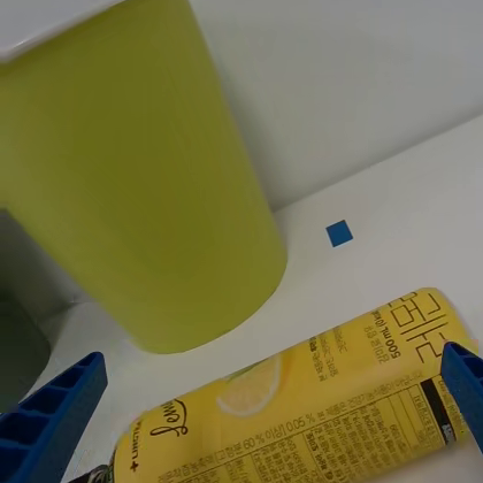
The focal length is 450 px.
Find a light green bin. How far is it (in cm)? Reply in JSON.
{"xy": [133, 194], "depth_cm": 28.5}
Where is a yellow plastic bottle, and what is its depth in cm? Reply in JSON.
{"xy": [299, 426], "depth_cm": 17.8}
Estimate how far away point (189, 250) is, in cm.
31.7
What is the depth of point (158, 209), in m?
0.296
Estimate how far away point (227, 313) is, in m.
0.345
